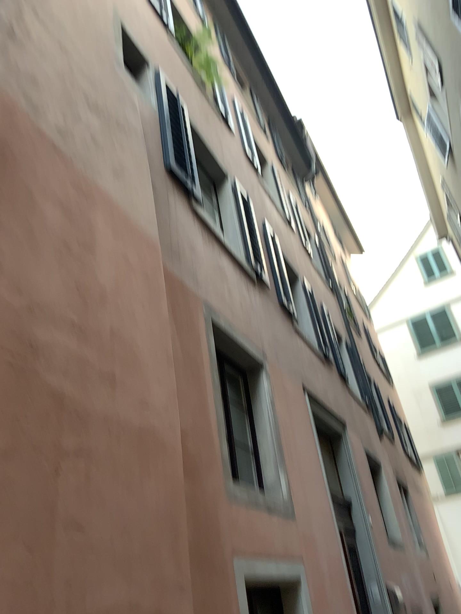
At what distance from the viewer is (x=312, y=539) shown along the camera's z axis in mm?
4457

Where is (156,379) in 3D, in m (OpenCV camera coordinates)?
(-0.38, 0.37, 2.62)

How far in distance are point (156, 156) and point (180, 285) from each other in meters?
1.12

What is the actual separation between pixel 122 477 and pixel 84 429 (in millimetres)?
278

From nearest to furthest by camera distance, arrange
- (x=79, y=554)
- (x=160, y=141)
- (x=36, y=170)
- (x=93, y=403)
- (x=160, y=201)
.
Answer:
(x=79, y=554), (x=93, y=403), (x=36, y=170), (x=160, y=201), (x=160, y=141)

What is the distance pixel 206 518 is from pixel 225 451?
32.4 inches

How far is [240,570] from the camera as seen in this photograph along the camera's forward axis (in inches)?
126

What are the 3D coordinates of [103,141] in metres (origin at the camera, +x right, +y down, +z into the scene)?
(-0.78, -1.00, 3.14)

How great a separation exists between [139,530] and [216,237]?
10.5ft

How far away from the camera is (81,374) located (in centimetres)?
209

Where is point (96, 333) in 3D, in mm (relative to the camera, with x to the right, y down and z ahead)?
(-599, 124, 2283)

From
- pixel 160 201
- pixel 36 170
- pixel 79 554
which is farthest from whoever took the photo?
pixel 160 201

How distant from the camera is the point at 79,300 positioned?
7.40 feet

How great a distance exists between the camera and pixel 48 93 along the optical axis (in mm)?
2699

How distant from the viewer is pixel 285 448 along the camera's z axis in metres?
4.66

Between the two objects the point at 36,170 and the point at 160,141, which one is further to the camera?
the point at 160,141

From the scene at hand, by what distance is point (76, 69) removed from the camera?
3.18 m

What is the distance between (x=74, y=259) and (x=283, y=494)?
2.84m

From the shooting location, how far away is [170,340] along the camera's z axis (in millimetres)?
3055

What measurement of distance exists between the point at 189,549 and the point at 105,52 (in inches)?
133

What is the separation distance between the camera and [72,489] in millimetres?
1812

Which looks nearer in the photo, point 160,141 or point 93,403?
point 93,403
